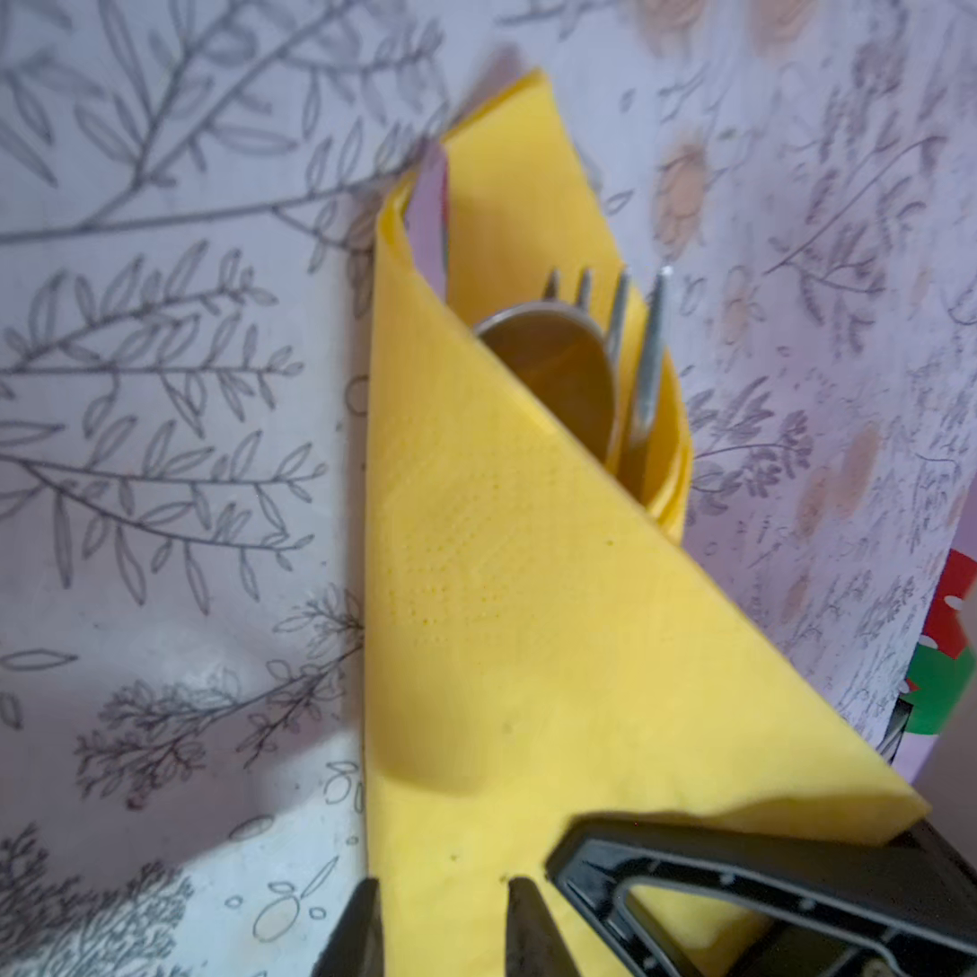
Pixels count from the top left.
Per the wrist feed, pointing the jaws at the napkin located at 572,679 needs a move up.
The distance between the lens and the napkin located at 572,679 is 0.103 m.
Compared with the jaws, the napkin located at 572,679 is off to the right.
